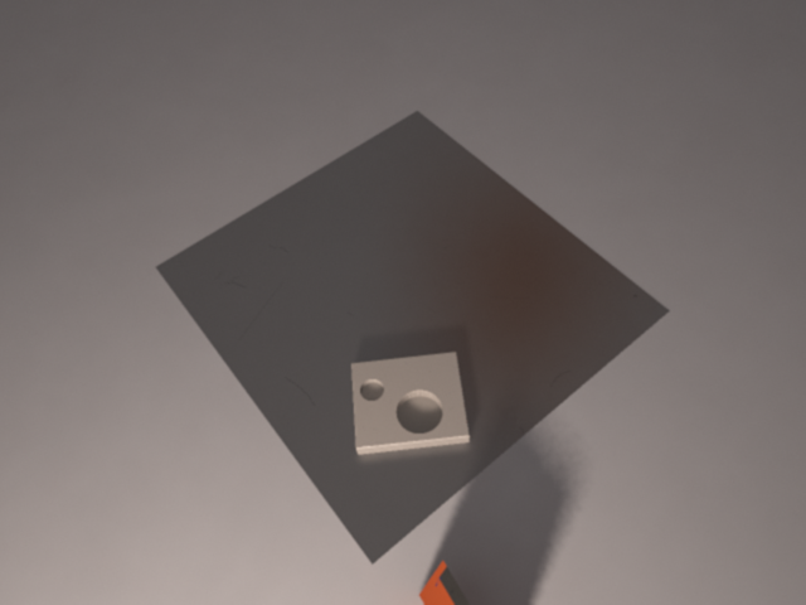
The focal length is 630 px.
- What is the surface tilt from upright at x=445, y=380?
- about 90 deg
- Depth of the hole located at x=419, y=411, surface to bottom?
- about 1.1 cm
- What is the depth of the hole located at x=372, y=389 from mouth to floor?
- about 0.6 cm
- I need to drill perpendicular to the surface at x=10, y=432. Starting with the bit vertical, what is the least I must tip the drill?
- about 0 deg
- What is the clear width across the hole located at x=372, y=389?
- about 1.7 cm
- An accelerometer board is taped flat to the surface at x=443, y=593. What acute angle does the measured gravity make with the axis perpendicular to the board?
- about 73 deg
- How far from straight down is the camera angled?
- about 33 deg
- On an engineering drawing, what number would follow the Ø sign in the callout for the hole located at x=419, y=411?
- about 3.3 cm
